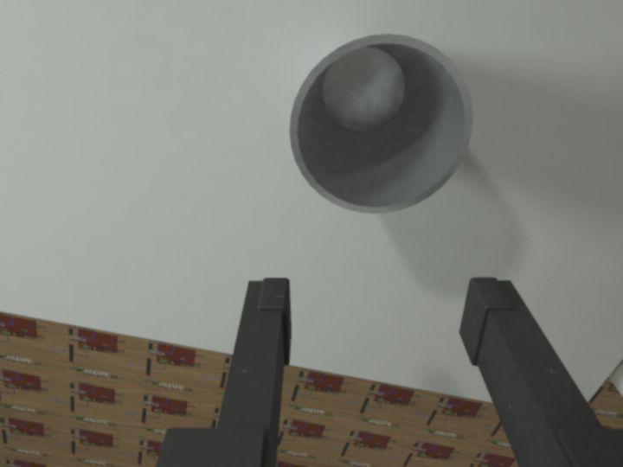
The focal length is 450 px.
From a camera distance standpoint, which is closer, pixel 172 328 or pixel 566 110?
pixel 566 110

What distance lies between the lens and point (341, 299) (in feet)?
1.02

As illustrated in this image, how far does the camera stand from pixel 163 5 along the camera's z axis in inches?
8.74

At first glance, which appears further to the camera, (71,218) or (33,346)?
(33,346)

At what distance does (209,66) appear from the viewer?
0.24m

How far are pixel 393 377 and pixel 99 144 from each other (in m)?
0.26

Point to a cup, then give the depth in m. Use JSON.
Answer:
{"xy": [381, 124], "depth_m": 0.246}

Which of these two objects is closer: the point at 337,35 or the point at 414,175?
the point at 414,175

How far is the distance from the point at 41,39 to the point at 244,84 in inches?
4.09

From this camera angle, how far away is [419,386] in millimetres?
350

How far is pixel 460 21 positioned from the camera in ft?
0.73

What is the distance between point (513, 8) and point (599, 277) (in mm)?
182

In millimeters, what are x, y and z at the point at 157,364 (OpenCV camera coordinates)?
(-547, 464, 1611)

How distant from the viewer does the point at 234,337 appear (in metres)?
0.33

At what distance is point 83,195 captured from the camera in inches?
10.76

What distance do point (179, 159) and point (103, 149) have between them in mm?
43

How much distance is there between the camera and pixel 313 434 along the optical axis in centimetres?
179.1

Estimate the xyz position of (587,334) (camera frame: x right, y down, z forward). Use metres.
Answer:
(0.195, 0.072, 0.323)
